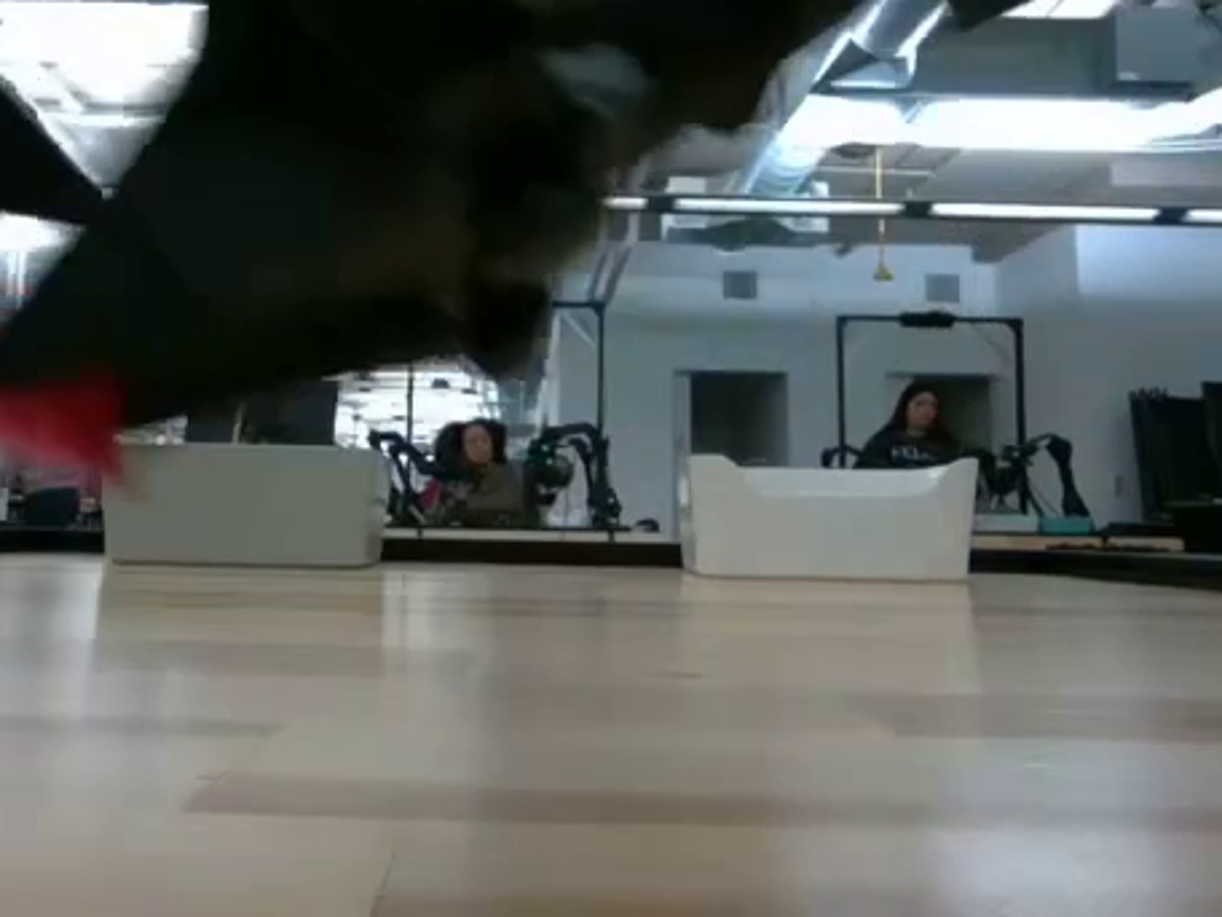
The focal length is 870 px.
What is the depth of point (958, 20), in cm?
19.8
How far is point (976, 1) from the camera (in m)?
0.191
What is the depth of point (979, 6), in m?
0.192
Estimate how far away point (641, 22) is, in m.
0.138
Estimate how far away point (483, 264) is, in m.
0.222
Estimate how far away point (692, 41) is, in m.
0.143
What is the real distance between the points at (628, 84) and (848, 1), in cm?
5.9
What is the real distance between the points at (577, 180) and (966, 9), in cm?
11.1
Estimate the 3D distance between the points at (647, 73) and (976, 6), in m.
0.101
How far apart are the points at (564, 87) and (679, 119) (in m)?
0.030
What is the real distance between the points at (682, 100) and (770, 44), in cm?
1.9
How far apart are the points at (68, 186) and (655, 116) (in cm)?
17.3
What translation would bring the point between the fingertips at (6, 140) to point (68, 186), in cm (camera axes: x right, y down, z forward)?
-0.1, 0.2, 3.1
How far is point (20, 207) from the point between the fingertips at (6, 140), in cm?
3.6
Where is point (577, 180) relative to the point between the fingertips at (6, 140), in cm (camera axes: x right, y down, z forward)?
13.3, 2.6, -5.8
